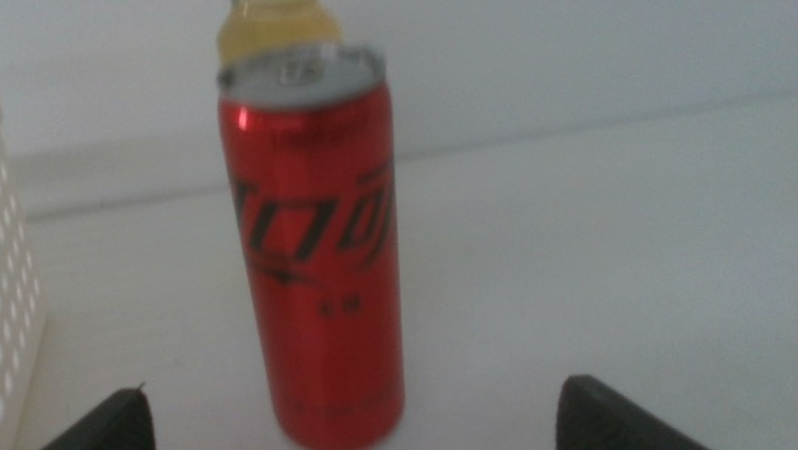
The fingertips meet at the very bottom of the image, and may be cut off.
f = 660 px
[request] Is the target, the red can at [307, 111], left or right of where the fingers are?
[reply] left
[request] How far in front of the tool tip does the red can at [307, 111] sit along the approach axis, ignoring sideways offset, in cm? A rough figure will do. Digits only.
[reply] 9
